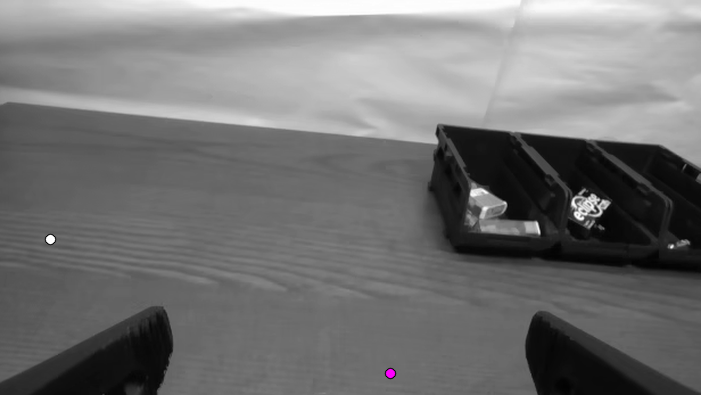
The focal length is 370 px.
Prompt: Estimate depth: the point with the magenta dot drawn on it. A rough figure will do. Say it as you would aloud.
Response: Twenty-six centimetres.

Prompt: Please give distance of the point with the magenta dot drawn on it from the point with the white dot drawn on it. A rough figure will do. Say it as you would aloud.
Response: Thirty-three centimetres.

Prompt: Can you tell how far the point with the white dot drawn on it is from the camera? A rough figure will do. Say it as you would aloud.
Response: Thirty-four centimetres.

